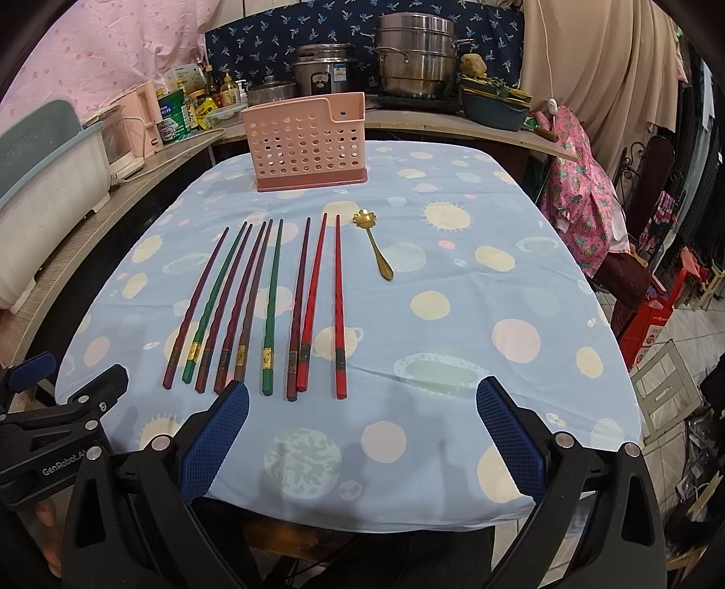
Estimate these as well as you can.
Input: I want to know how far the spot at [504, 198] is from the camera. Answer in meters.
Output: 0.386
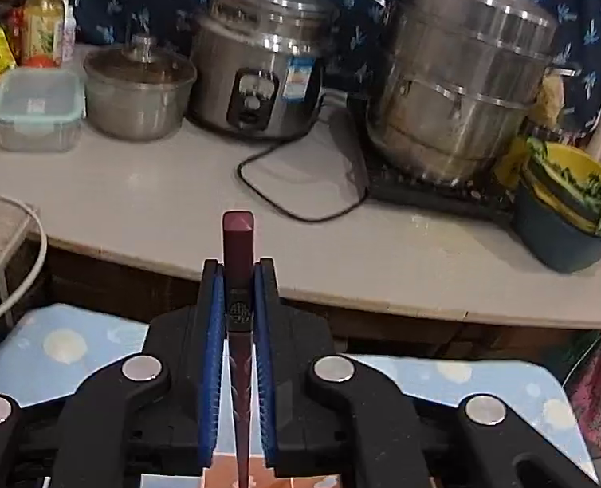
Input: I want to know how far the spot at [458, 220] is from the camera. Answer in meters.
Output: 0.809
